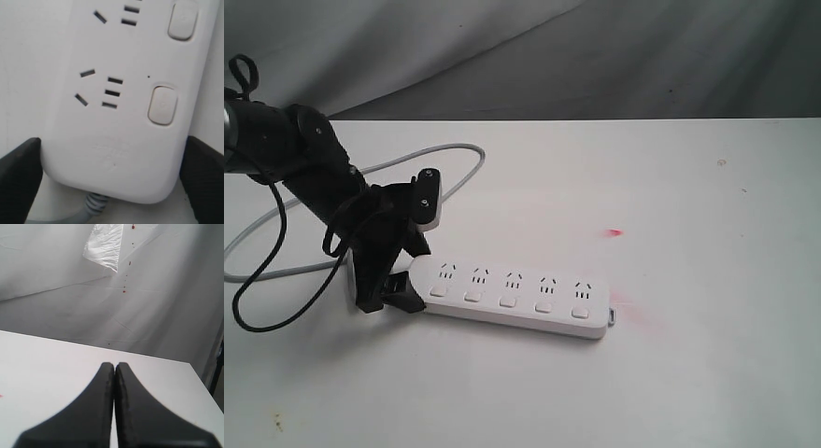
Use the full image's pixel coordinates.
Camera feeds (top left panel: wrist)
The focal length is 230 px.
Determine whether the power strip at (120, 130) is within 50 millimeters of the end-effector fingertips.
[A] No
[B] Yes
[B] Yes
